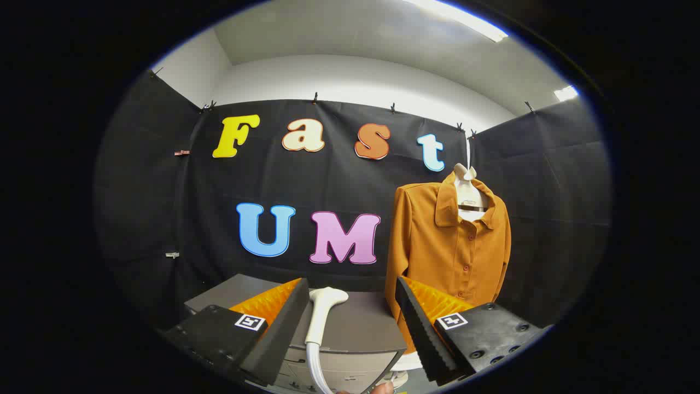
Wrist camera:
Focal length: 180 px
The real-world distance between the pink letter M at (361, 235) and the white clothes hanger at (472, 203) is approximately 0.592 m.
